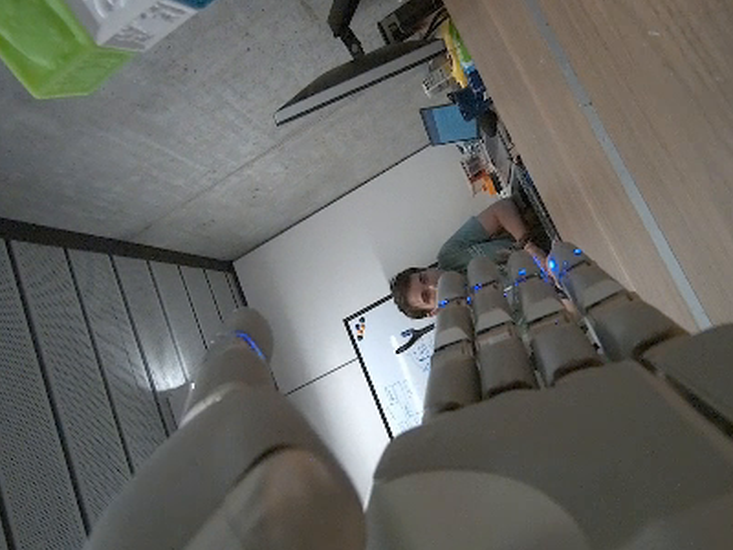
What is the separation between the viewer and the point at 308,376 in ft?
8.319

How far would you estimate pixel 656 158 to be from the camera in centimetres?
22.5

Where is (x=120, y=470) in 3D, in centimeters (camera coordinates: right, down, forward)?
(-89.0, 65.8, 155.7)

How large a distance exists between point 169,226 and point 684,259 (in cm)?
213.0

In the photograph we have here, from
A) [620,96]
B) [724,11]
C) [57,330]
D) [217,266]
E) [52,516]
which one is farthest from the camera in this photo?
[217,266]

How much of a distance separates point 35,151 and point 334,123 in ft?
3.505

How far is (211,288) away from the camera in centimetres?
247.9

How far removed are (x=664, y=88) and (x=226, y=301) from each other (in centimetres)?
255.8

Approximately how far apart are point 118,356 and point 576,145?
1900mm

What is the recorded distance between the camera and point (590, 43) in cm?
23.8

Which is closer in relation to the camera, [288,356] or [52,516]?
[52,516]

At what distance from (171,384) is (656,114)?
6.793ft

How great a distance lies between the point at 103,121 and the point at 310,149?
0.820 metres

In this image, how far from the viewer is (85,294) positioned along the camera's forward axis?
1.758m

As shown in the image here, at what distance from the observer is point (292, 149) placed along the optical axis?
192.7 cm

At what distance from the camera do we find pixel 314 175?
2.151 metres

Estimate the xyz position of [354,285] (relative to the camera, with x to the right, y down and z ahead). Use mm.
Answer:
(-60, 59, 2524)

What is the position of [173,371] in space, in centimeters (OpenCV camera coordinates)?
(-88.1, 41.2, 195.9)

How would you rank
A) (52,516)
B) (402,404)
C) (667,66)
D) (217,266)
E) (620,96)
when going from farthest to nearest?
(217,266) > (402,404) > (52,516) > (620,96) > (667,66)

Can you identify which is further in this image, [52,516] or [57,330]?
[57,330]

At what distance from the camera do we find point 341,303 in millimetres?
2533

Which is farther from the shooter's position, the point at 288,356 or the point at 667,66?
the point at 288,356

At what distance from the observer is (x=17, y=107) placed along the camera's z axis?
4.132 feet
